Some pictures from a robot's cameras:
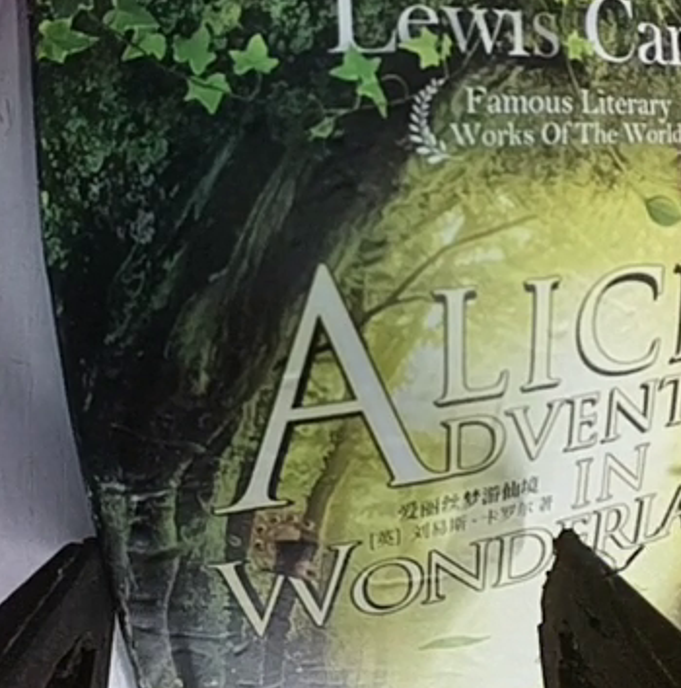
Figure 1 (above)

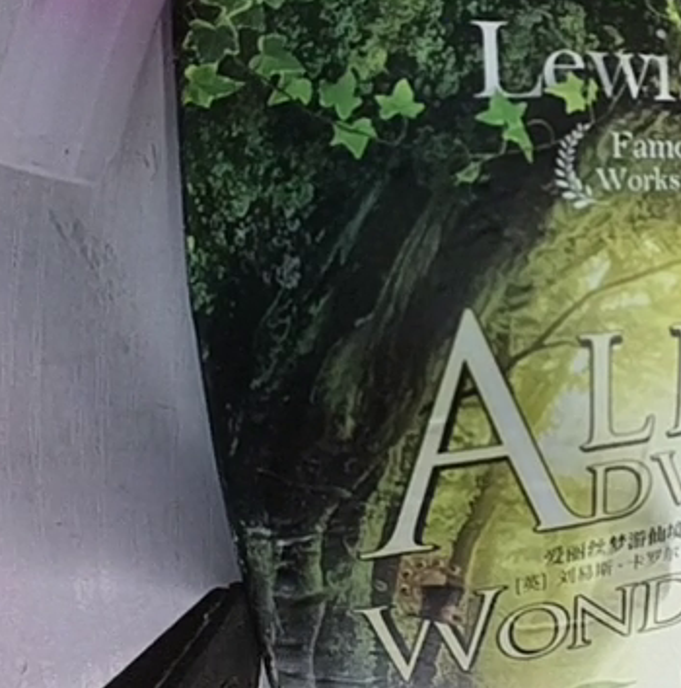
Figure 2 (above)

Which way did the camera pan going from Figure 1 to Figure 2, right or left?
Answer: left
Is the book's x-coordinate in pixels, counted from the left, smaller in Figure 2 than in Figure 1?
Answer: no
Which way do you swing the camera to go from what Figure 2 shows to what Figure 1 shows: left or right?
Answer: right
